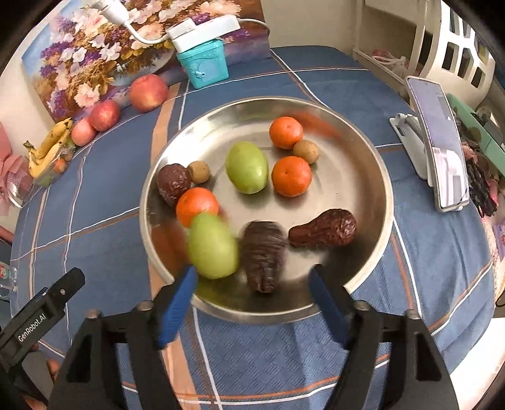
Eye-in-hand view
(1) Which one is closer up, the wrinkled brown dried fruit near (172, 178) or the wrinkled dark fruit near (264, 241)?
Solution: The wrinkled dark fruit.
(2) Depth of the metal bowl from the viewer? A rough figure will do.
Solution: 0.17 m.
(3) Is the green fruit near (246, 164) more than 0.018 m in width?
Solution: Yes.
(4) Give your best guess for how wide the wrinkled dark fruit near (264, 241) is. A rough figure will do.
Solution: 0.03 m.
(5) What's the physical length of the wrinkled dark fruit near (264, 241)? A rough figure will do.
Solution: 0.05 m.
(6) Find the depth of the green fruit near (246, 164). A rough figure will do.
Solution: 0.16 m.
